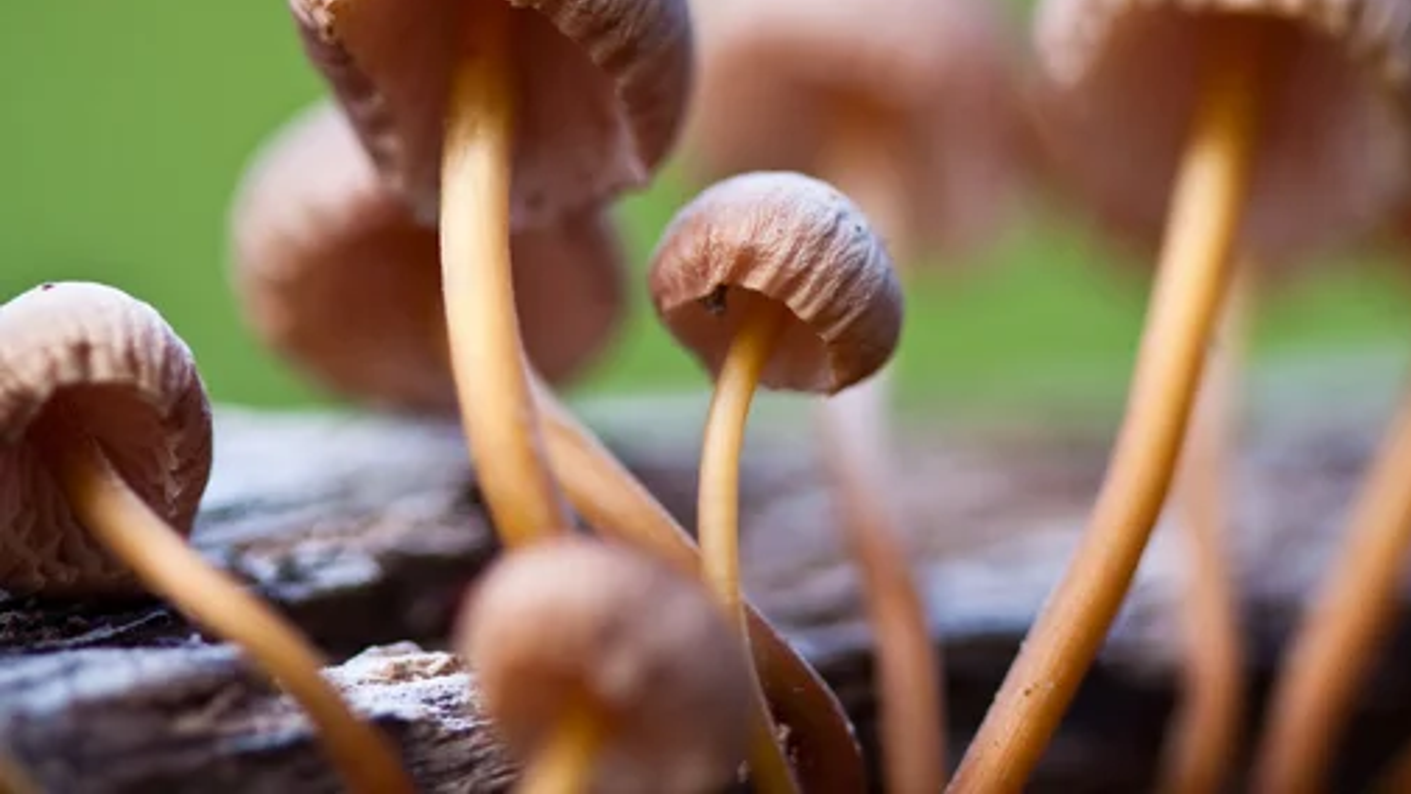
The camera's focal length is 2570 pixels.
| the surface at (101, 359) z-depth | 92 millimetres |
| depth margin the mushroom @ (898, 141) over the surface at (18, 529) | 57 millimetres |
| camera range to the thin curved stem @ (490, 283) | 100 millimetres |
